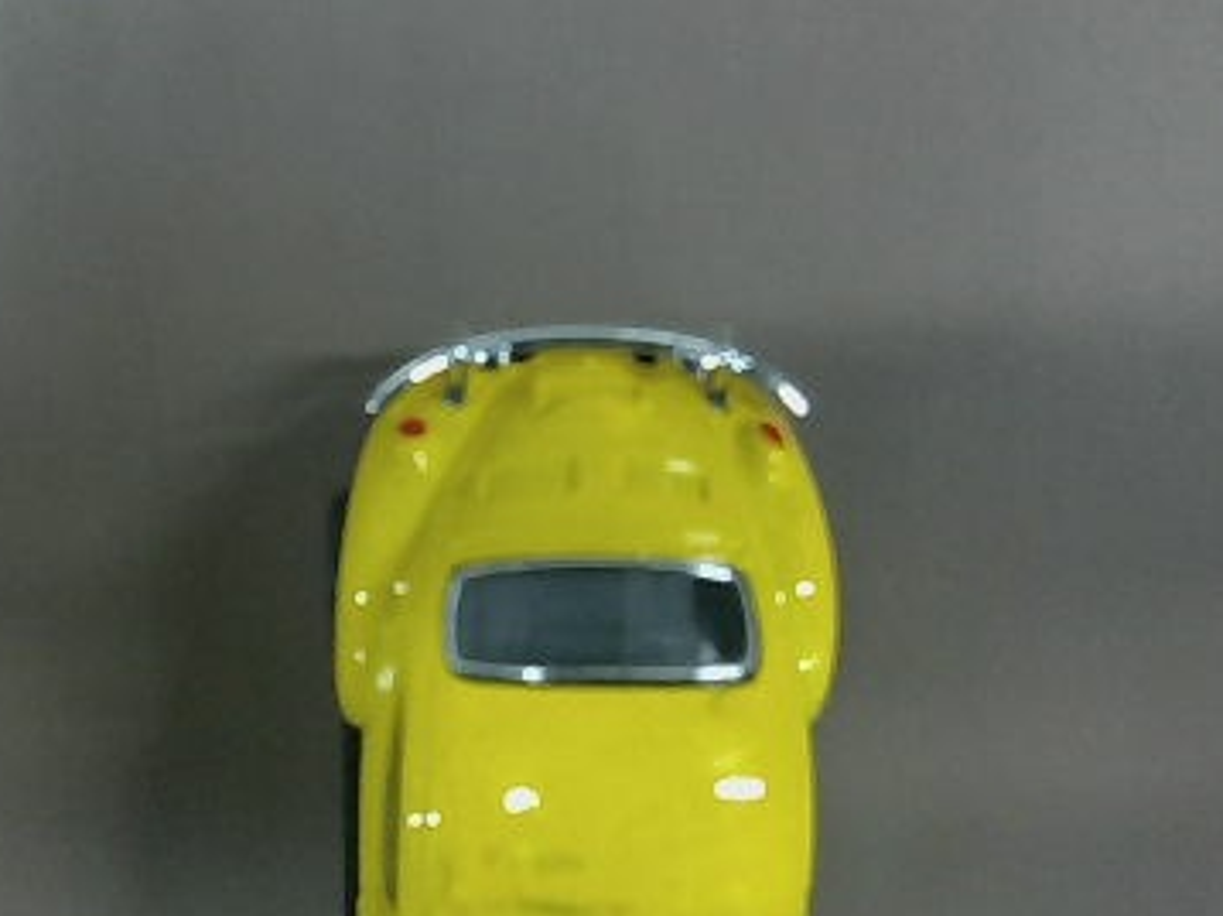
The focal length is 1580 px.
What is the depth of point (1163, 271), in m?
0.17
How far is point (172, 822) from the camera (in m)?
0.18
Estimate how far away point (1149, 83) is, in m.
0.16
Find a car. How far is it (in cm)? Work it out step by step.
Pixel: (589, 555)
Edge pixels: (356, 852), (811, 852)
Apparent size = 811 − 356 = 455 px
Real size ≈ 4.0 cm
Depth = focal length × real size / apparent size = 1580 × 4.0 / 455 = 13.9 cm
